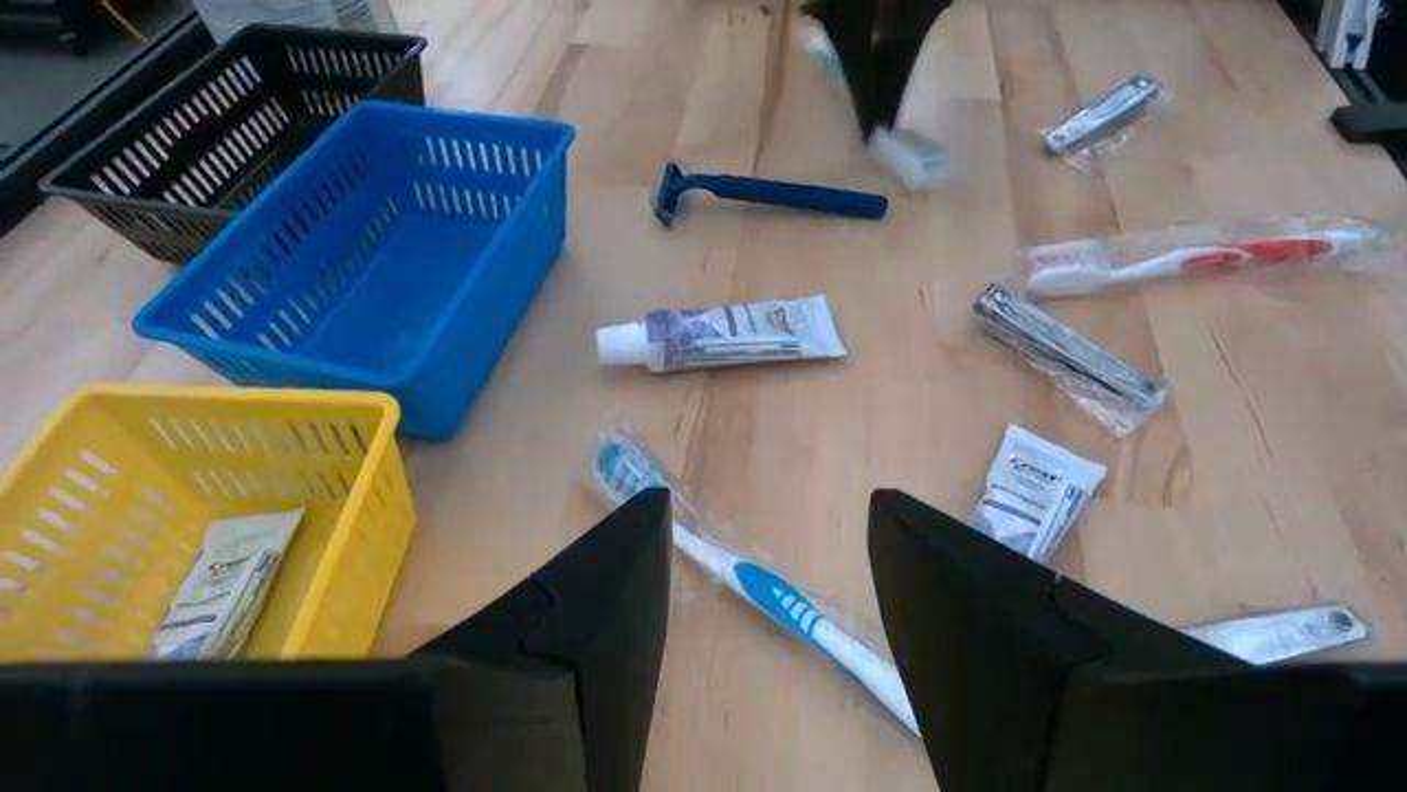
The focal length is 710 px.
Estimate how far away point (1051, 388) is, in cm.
28.9
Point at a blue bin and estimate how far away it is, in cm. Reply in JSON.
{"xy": [363, 284], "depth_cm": 33.2}
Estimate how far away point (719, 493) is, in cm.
26.4
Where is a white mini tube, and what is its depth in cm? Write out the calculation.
Pixel: (682, 339)
Opposite edges: (599, 345), (833, 326)
Apparent span = √((833 - 599)² + (345 - 326)²) = 235 px
Actual span ≈ 9.9 cm
Depth = focal length × actual span / apparent span = 710 × 9.9 / 235 = 29.9 cm
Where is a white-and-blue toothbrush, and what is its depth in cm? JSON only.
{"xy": [627, 471], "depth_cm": 25.0}
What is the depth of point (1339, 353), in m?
0.295
